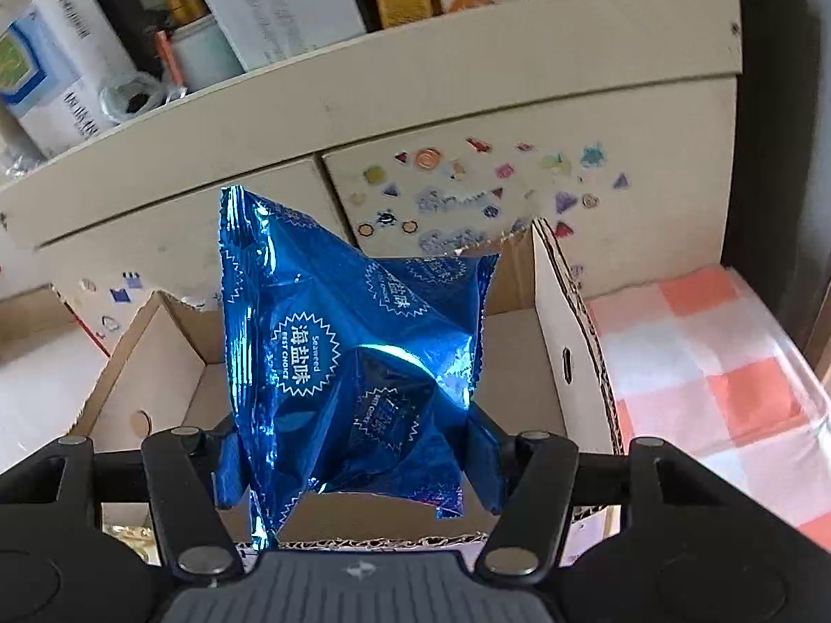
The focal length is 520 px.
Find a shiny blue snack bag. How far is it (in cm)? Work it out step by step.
Position in the image: (346, 357)
Edges: (226, 366), (481, 368)
Span in the image = √((481 − 226)² + (368 − 366)²) = 255 px
Real span ≈ 6.2 cm
Depth = focal length × real span ÷ span in the image = 520 × 6.2 ÷ 255 = 12.6 cm
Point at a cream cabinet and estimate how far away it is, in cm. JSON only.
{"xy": [444, 105], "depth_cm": 27.0}
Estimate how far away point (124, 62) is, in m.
0.321
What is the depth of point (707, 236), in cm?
30.5
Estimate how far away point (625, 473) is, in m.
0.079
